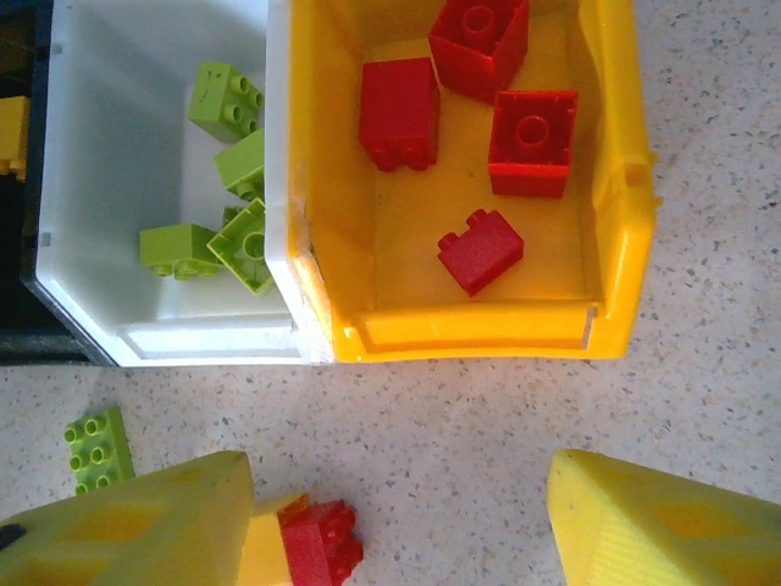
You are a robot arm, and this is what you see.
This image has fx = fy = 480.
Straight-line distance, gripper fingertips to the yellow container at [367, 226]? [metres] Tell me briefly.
About 0.156 m from the yellow container at [367, 226].
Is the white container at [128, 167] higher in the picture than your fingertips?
Yes.
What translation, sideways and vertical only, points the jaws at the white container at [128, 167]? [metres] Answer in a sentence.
Shift 0.138 m to the left and 0.024 m up.
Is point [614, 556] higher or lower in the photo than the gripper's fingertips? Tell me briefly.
Point [614, 556] is lower in the photo.
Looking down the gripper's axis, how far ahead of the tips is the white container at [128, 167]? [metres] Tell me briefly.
0.180 m forward.
